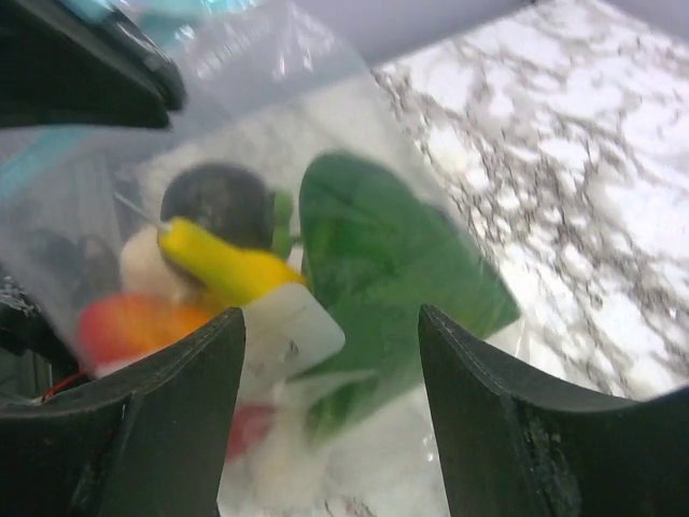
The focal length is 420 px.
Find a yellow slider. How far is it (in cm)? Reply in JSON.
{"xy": [242, 275], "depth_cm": 15.4}
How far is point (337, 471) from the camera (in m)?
0.319
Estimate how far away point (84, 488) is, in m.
0.061
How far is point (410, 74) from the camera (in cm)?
57.5
